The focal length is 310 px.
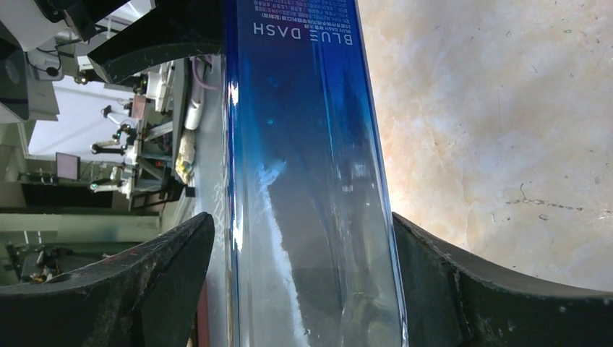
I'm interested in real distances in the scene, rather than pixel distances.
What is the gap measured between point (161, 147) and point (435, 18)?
3.477 m

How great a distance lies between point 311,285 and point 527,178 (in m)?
0.132

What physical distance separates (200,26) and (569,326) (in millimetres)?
191

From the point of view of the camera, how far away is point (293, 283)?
3.94 inches

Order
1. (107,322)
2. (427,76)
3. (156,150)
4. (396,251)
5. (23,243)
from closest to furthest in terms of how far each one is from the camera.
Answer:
(107,322), (396,251), (427,76), (156,150), (23,243)

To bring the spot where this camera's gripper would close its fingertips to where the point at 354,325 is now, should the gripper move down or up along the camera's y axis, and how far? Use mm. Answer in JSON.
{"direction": "down", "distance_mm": 28}

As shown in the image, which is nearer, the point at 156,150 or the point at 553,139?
the point at 553,139

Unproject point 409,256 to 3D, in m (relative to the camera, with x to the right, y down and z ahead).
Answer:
(0.037, 0.029, 0.111)

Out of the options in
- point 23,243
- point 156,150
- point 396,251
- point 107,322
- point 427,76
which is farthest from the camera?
point 23,243

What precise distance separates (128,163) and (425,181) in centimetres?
313.8

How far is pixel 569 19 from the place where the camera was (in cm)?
15.1

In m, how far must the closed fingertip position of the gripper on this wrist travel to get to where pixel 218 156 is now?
0.523

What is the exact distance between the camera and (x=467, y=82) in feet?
0.636

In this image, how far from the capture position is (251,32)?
121mm

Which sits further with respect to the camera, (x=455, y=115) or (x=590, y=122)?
(x=455, y=115)

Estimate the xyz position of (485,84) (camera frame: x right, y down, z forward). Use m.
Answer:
(0.106, -0.054, 0.184)

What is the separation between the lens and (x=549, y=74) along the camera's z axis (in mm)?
156

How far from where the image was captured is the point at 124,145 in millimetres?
2669

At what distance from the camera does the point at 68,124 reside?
3.239 metres

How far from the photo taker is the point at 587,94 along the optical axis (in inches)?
5.62

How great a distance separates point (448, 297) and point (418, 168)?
151 mm

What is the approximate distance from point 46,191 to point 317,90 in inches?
224.77

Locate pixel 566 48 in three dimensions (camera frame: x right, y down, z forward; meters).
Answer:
(0.127, -0.062, 0.151)

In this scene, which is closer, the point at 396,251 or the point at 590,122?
the point at 396,251

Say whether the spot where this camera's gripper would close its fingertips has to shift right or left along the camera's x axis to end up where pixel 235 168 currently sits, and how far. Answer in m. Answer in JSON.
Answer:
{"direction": "left", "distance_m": 0.021}

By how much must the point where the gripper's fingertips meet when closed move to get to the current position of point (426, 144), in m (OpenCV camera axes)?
(0.087, -0.042, 0.068)

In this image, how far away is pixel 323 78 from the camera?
0.122 metres
